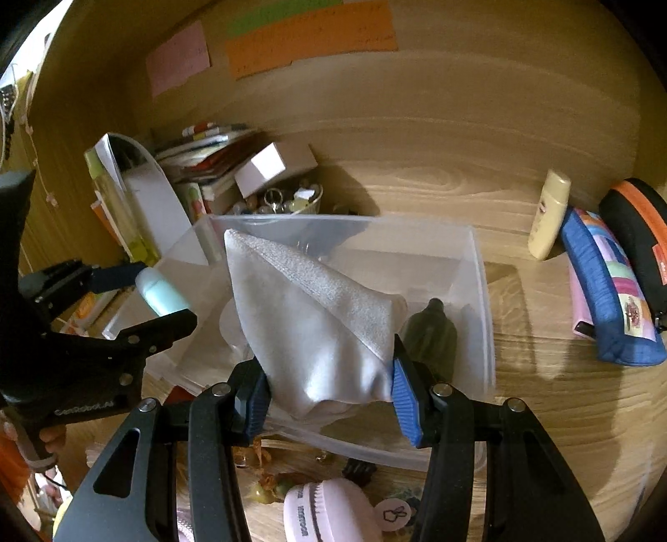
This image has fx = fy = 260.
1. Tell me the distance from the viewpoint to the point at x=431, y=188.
27.3 cm.
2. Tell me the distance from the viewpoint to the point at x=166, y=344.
12.2 cm.
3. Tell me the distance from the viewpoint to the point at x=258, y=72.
23.1 cm.
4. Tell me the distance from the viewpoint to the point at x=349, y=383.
9.7 cm.
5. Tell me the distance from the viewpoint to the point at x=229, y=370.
19.7 cm.
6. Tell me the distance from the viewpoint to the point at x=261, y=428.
7.4 cm.
